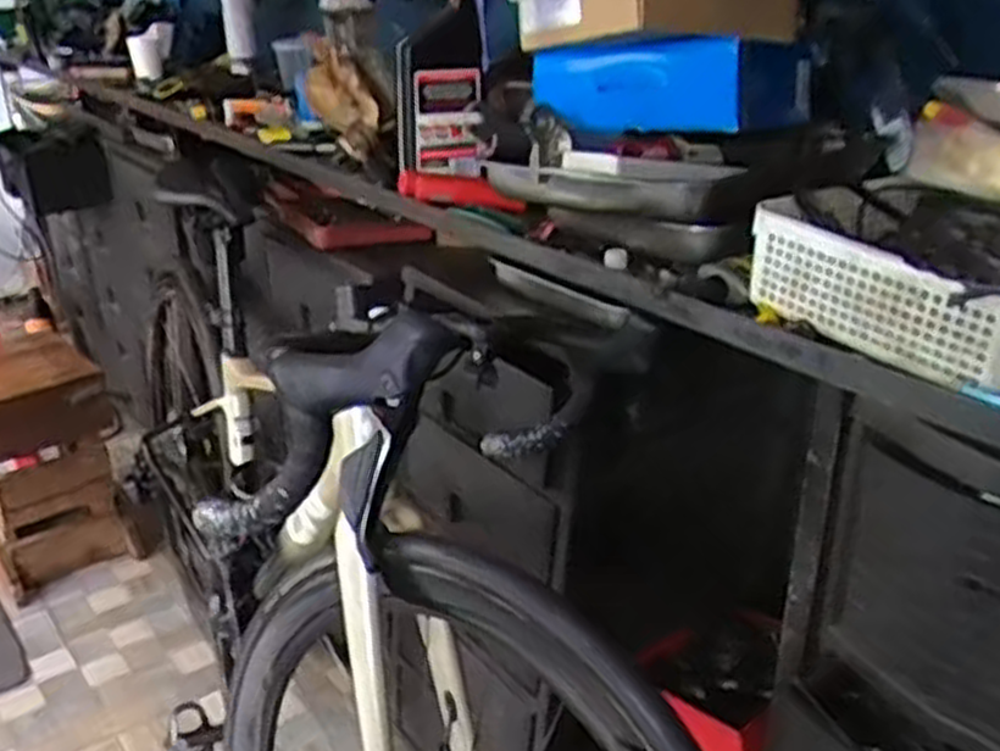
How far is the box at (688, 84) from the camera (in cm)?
91.2
